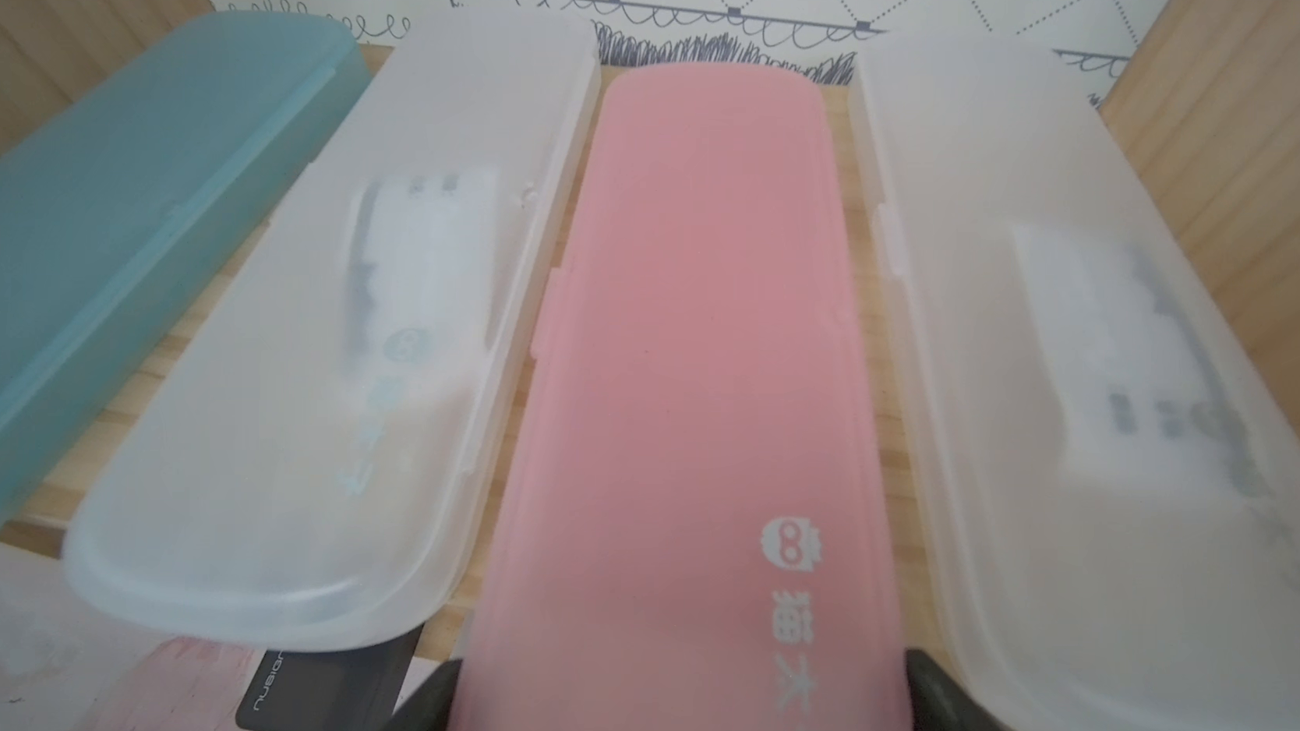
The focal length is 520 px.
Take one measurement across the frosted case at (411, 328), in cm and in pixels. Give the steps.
Physical size: about 19.4 cm
Edge pixels: (207, 637), (595, 51)
Apparent size = sqrt((595 - 207)^2 + (637 - 51)^2) = 703 px
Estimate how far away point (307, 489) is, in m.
0.104
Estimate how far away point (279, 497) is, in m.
0.103
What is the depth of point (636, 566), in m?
0.093
